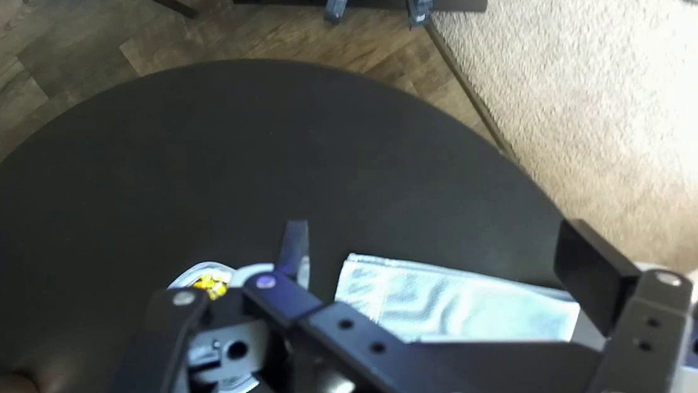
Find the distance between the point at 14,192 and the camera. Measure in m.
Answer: 0.65 meters
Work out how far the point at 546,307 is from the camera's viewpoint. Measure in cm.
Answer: 62 centimeters
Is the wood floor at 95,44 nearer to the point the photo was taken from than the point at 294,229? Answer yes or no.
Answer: no
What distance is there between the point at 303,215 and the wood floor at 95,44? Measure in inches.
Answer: 46 inches
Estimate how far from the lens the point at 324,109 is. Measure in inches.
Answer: 24 inches
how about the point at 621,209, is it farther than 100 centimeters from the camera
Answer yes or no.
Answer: yes
